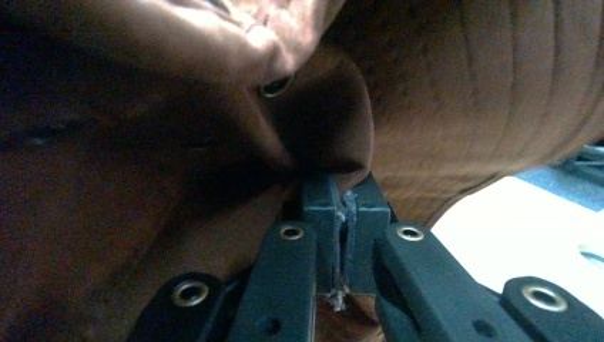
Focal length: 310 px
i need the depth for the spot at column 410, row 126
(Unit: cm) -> 12.8 centimeters.
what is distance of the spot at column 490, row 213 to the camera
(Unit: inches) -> 17.5 inches.
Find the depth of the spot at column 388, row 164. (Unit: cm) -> 12.8 centimeters.
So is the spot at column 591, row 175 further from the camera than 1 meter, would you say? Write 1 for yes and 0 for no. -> 1
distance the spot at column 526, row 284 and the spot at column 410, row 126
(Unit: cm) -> 8.1 centimeters.
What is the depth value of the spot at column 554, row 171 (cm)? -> 159.1 centimeters.
